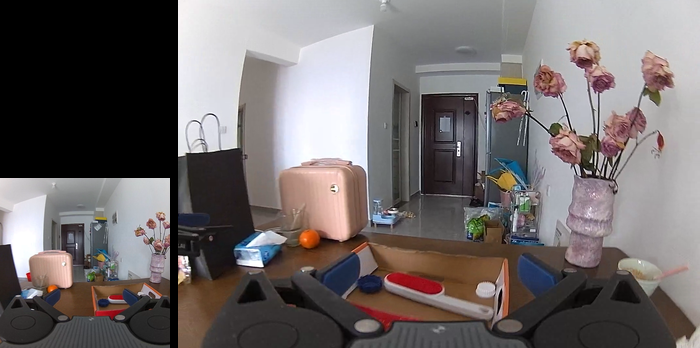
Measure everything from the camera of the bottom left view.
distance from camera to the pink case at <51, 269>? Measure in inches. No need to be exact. about 24 in
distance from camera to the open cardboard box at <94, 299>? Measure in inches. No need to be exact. about 15 in
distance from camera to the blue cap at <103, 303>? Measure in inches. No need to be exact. about 17 in
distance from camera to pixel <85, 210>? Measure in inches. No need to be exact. about 162 in
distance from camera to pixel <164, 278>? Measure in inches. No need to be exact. about 28 in
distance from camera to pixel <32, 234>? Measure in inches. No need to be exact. about 100 in
